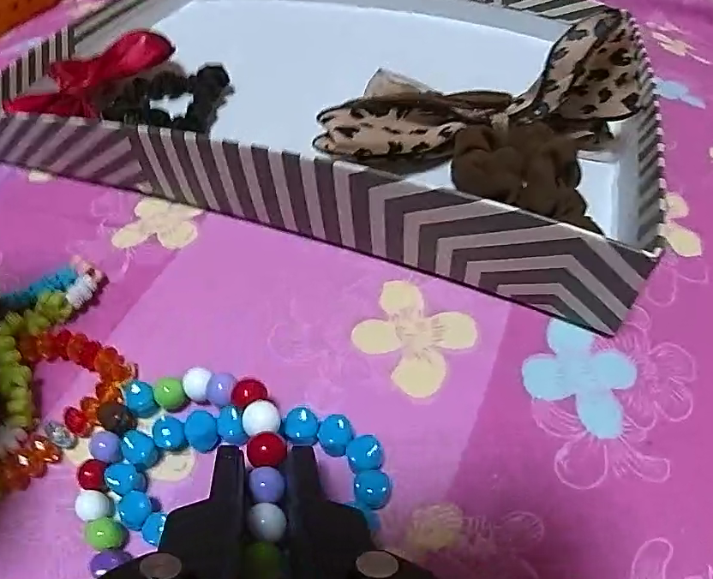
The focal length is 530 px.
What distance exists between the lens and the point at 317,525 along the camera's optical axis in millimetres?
83

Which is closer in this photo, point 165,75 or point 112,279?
point 112,279

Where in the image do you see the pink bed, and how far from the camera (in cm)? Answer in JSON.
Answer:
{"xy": [633, 407], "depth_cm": 14.0}

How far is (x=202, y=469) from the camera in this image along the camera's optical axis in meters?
0.130

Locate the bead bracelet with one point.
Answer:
(230, 432)

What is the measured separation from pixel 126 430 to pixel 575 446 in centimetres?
12.5

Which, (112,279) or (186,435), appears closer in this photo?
(186,435)

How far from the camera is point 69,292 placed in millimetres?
163

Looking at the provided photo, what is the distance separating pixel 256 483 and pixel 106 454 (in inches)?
1.89

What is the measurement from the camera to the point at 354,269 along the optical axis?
176 millimetres

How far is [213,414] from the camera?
5.41 inches

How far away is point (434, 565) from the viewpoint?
11.3 centimetres

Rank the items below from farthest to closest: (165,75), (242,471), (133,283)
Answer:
1. (165,75)
2. (133,283)
3. (242,471)

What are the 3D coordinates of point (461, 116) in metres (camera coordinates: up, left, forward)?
(0.067, -0.043, 0.197)

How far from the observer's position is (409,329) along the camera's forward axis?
0.524ft

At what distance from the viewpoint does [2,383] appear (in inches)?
5.30

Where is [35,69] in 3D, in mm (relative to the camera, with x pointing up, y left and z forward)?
(140, 186, 258)

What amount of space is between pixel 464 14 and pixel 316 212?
22.0 centimetres

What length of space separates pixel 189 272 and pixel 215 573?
124 mm
